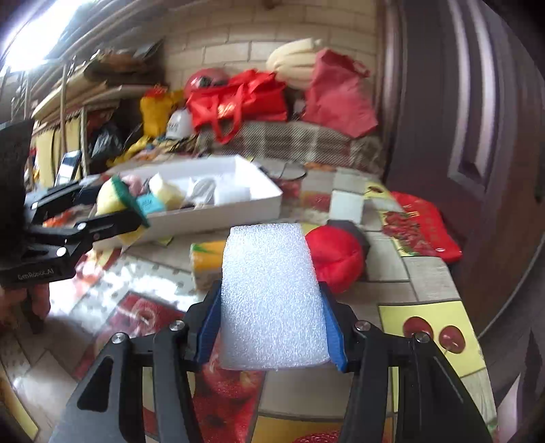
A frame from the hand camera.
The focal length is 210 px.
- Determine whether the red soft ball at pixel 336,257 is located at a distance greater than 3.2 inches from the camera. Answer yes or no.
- yes
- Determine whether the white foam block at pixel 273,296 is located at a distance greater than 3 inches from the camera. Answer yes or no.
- yes
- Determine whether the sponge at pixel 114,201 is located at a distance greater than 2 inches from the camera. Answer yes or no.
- yes
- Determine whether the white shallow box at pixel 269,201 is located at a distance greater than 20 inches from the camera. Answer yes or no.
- no
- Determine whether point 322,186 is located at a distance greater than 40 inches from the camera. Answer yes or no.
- no
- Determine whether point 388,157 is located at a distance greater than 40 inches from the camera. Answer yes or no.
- no
